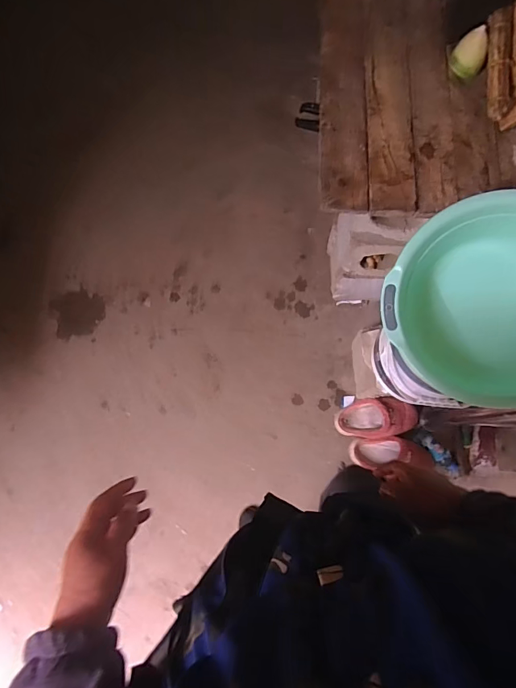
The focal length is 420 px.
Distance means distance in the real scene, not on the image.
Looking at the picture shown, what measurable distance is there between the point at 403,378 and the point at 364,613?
806 mm

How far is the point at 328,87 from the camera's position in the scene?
89.3 centimetres

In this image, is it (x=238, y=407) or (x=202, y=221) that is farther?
(x=202, y=221)

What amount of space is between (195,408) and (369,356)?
0.576 metres

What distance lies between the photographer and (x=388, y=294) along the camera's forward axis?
0.777 m

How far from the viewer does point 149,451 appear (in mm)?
1347

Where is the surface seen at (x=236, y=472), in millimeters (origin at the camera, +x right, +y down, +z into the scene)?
(-63, 403, 1317)

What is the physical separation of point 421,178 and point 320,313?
63.9 cm

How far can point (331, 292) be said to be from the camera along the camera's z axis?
144.4cm

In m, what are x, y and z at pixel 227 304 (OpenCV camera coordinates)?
(-0.102, -0.136, 1.476)

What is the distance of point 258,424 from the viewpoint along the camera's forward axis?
53.62 inches

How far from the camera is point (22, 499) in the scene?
134.9 centimetres

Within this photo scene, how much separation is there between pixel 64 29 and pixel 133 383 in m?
1.475

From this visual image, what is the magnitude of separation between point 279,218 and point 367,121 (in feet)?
2.263

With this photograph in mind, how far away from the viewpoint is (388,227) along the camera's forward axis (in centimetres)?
104.6

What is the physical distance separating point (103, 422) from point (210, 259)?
65.3 centimetres

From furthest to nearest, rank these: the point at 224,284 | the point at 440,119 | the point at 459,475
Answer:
the point at 224,284 > the point at 459,475 > the point at 440,119

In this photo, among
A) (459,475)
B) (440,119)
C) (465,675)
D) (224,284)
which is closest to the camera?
(465,675)

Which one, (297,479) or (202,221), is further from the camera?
(202,221)

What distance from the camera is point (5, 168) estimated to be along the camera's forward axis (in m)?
1.628

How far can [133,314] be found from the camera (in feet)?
4.816

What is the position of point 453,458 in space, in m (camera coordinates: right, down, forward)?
(0.621, 0.362, 1.282)

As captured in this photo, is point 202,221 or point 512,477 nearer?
point 512,477
